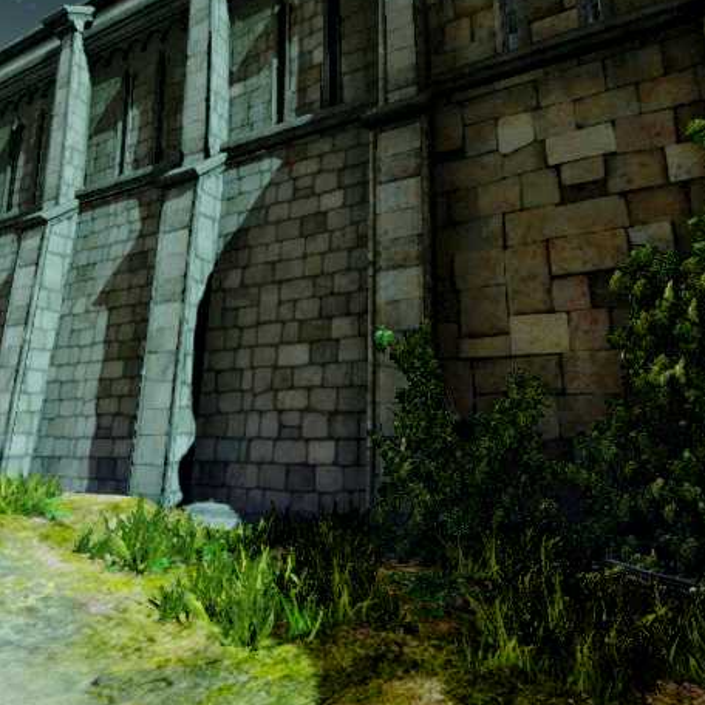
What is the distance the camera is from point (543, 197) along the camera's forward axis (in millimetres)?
5673

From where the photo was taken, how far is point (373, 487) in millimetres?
5351

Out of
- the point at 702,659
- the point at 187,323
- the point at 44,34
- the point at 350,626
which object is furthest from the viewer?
the point at 44,34

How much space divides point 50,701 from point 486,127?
262 inches

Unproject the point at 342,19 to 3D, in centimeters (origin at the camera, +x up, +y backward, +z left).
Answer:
(521, -743, 16)

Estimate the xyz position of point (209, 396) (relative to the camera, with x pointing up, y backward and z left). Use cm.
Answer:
(-62, -718, 207)

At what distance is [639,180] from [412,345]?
3038 millimetres

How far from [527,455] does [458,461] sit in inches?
26.4

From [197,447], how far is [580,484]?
195 inches

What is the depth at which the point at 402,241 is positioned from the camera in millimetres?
5755

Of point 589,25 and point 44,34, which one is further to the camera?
point 44,34

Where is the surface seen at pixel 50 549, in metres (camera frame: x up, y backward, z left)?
(-1.86, -4.77, 2.87)

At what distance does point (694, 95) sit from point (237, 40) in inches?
279

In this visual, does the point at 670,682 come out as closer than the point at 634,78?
Yes

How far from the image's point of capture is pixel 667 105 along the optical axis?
5280 millimetres

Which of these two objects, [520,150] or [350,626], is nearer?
[350,626]

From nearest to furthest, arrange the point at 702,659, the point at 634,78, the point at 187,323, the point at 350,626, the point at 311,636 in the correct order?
the point at 702,659, the point at 311,636, the point at 350,626, the point at 634,78, the point at 187,323

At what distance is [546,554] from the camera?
13.8ft

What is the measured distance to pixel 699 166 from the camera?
5.03m

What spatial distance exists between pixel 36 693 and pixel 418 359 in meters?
3.80

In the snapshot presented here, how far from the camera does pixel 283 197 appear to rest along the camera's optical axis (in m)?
7.36

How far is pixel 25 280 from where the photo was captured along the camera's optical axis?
8.97 m

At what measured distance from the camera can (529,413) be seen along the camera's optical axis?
190 inches
